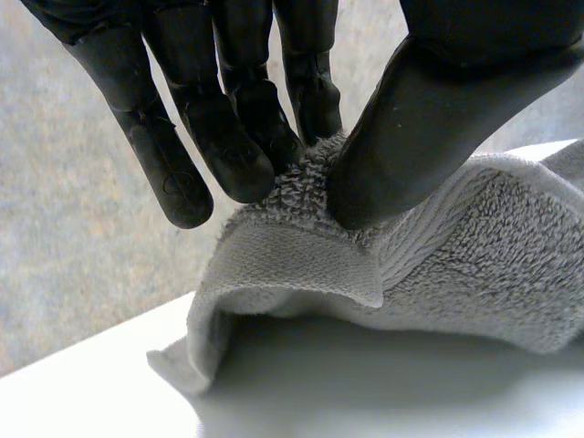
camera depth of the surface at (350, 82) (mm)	701
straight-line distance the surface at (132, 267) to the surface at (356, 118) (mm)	491
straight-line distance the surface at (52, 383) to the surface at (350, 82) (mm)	671
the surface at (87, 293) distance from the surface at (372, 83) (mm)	636
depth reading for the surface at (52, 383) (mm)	409
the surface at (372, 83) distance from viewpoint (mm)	725
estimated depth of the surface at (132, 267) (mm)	543
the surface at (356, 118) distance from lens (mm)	711
